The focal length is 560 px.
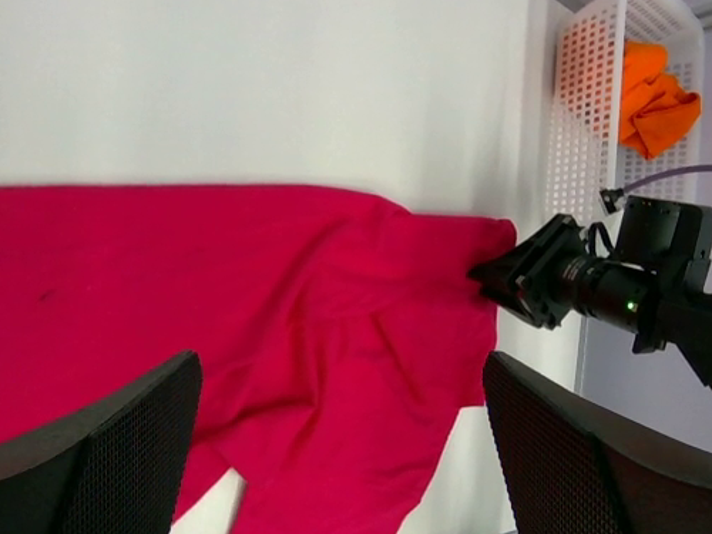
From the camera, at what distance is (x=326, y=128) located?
51.2 cm

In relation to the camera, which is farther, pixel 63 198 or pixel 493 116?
pixel 493 116

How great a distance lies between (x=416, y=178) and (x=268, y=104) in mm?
181

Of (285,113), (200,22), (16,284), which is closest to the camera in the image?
(16,284)

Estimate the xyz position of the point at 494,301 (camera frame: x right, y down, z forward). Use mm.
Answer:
(154, 38, 619)

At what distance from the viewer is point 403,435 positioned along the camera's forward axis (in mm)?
578

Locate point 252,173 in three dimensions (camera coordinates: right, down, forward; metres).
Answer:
(-0.086, -0.077, 0.468)

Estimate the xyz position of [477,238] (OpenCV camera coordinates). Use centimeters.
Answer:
(13.7, -3.1, 63.1)

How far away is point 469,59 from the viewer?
24.79 inches

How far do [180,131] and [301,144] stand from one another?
4.31 inches

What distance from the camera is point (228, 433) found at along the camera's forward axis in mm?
447

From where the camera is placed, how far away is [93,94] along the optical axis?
389 millimetres

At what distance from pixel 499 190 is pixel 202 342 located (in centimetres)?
40.1

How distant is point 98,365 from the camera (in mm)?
392

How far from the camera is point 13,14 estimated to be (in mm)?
359

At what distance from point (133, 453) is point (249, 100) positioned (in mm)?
406

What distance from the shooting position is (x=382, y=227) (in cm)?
54.4

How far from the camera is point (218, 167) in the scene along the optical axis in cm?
44.9

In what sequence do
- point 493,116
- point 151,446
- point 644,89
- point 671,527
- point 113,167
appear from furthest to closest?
point 644,89
point 493,116
point 113,167
point 151,446
point 671,527

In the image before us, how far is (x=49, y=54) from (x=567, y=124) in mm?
565

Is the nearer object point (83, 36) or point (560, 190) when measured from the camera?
point (83, 36)

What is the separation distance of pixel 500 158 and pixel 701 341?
32.0 centimetres

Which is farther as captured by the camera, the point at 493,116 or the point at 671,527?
the point at 493,116
